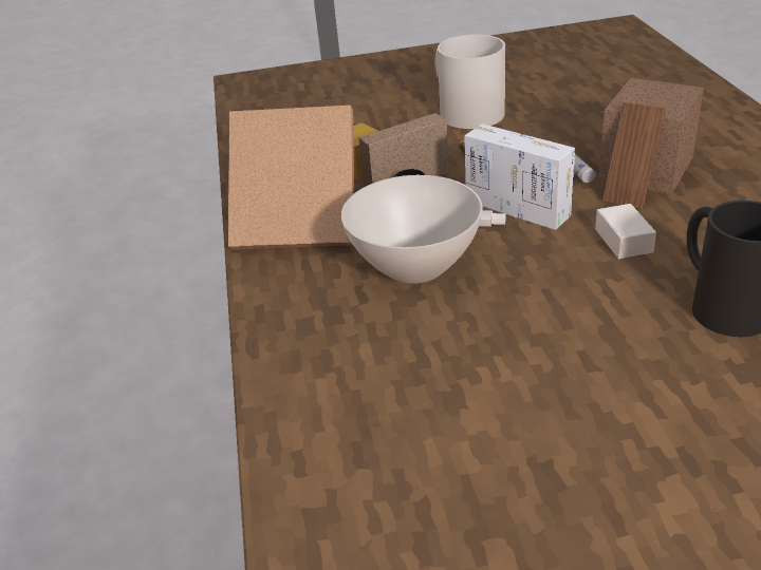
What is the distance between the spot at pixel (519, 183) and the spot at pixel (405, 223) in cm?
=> Roughly 13.3 cm.
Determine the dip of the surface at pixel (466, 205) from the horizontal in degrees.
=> Roughly 70 degrees.
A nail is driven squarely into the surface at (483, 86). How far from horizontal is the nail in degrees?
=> Roughly 0 degrees.
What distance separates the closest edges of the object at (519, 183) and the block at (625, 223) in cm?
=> Roughly 3.5 cm.
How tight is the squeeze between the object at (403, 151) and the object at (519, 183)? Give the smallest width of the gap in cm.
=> Roughly 5.9 cm.
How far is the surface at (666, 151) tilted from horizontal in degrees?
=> Roughly 90 degrees.
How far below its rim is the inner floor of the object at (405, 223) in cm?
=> Roughly 6.6 cm.
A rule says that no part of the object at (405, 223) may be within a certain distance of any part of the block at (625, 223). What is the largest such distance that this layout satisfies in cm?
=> Roughly 13.7 cm.
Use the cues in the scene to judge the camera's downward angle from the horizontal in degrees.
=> Roughly 36 degrees.
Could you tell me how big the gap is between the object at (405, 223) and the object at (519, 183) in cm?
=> Roughly 6.6 cm.
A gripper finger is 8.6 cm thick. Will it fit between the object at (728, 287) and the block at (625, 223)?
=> No.
